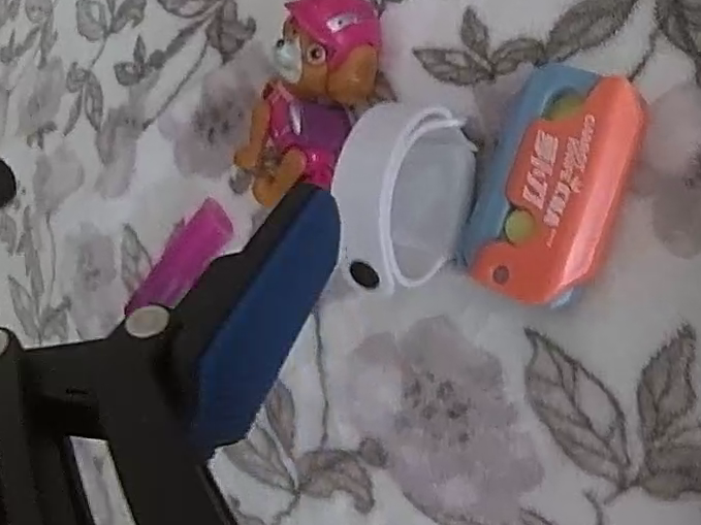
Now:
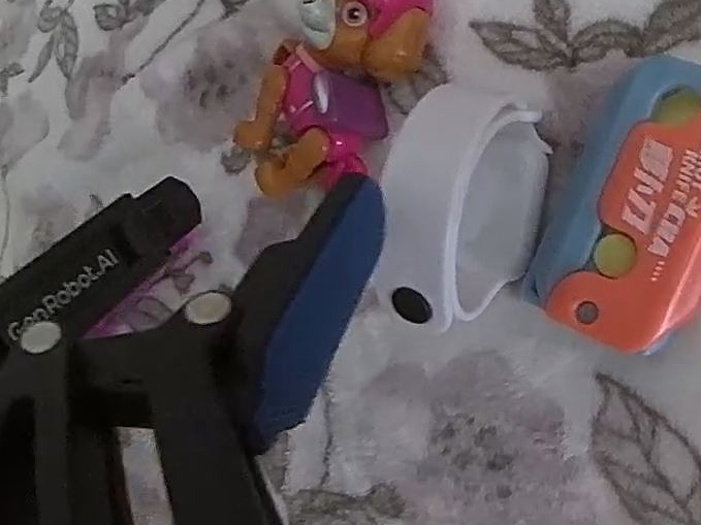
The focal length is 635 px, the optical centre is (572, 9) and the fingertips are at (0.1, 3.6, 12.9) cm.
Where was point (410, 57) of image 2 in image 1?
[363, 83]
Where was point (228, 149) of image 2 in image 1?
[234, 174]
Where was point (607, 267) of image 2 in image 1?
[514, 237]
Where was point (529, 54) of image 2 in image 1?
[458, 72]
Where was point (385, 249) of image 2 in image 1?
[341, 243]
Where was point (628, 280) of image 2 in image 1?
[530, 246]
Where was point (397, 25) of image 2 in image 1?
[350, 59]
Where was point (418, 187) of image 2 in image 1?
[357, 182]
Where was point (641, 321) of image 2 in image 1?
[542, 279]
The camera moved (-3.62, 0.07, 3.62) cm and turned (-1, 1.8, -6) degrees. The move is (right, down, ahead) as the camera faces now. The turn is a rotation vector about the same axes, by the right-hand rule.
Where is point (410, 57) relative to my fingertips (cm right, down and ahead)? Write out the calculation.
Same point in image 1: (363, 83)
Lens distortion: too large to triangulate
Depth ≈ 17.3 cm
Right of the camera = (x − centre x) × depth / focal length = (410 − 572) × 17.3 / 635 = -4.4 cm
Down from the camera = (y − centre y) × depth / focal length = (57 − 9) × 17.3 / 635 = 1.3 cm
From the fingertips = (right, down, depth) − fingertips = (-4.4, 1.3, 17.3) − (0.1, 3.6, 12.9) = (-4.5, -2.3, 4.4) cm
Is that point where the fingertips would close? no
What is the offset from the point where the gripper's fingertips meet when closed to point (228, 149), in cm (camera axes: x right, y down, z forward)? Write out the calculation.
Same point in image 1: (234, 174)
Lens distortion: too large to triangulate
Depth ≈ 19.4 cm
Right of the camera ≈ -12.0 cm
Down from the camera ≈ 4.9 cm
From the fingertips = (right, down, depth) − fingertips = (-12.0, 4.9, 19.4) − (0.1, 3.6, 12.9) = (-12.1, 1.3, 6.5) cm
Is that point where the fingertips would close? no
